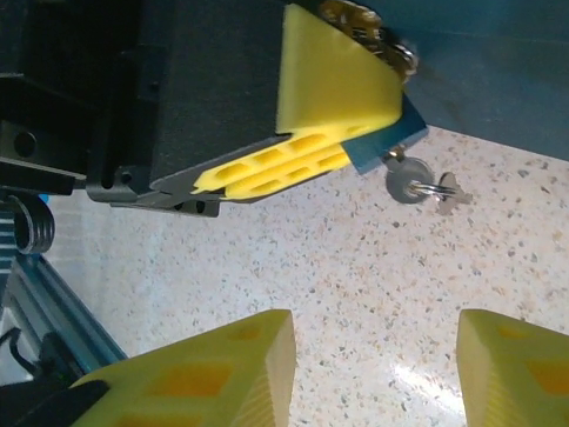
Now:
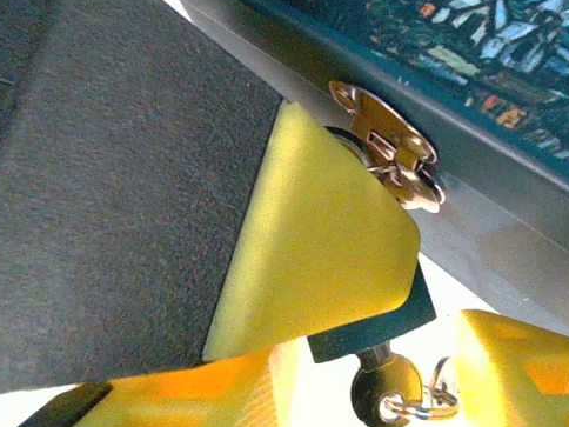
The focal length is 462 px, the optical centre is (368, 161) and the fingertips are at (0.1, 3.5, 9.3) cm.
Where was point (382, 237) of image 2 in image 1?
[369, 73]
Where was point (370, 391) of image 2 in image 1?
[398, 182]
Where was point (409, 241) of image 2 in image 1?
[385, 78]
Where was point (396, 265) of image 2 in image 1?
[385, 90]
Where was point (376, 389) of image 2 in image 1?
[401, 181]
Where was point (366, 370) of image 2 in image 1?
[392, 171]
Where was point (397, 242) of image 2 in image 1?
[380, 77]
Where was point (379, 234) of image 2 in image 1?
[366, 71]
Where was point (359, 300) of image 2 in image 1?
[363, 107]
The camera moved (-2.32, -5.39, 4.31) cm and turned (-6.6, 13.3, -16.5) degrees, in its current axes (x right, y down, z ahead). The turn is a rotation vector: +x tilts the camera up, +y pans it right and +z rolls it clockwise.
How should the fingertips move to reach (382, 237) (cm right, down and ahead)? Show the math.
Same point in image 1: (369, 73)
Lens distortion: small
With the camera's turn undone = (369, 73) rotated by (6.6, -13.3, 16.5) degrees = (294, 3)
Parallax in y = 3 - 237 = -234 px
Pixels from centre = 3 - 161 = -158 px
Depth = (focal length × move down - pixels from centre × move ahead) / parallax = (462 × (-5.39) - (-158) × 4.31) / (-234) = (-2490.18 - (-680.98)) / (-234) = -1809.2 / (-234) = 7.7 cm
Right of the camera = (x - centre x) × depth / focal length = (382 - 368) × 7.7 / 462 = 0.2 cm
Down from the camera = (y - centre y) × depth / focal length = (237 - 161) × 7.7 / 462 = 1.3 cm
Offset = (right, down, depth) - fingertips = (0.2, 1.3, 7.7) - (0.1, 3.5, 9.3) = (0.1, -2.2, -1.6) cm
Is that point where the fingertips would close? no
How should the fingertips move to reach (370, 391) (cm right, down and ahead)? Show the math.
Same point in image 1: (398, 182)
Lens distortion: small
With the camera's turn undone = (398, 182) rotated by (6.6, -13.3, 16.5) degrees = (292, 121)
Parallax in y = 121 - 391 = -270 px
Pixels from centre = 121 - 161 = -40 px
Depth = (focal length × move down - pixels from centre × move ahead) / parallax = (462 × (-5.39) - (-40) × 4.31) / (-270) = (-2490.18 - (-172.4)) / (-270) = -2317.78 / (-270) = 8.6 cm
Right of the camera = (x - centre x) × depth / focal length = (370 - 368) × 8.6 / 462 = 0.0 cm
Down from the camera = (y - centre y) × depth / focal length = (391 - 161) × 8.6 / 462 = 4.3 cm
Offset = (right, down, depth) - fingertips = (0.0, 4.3, 8.6) - (0.1, 3.5, 9.3) = (-0.1, 0.8, -0.7) cm
Is that point where the fingertips would close? yes
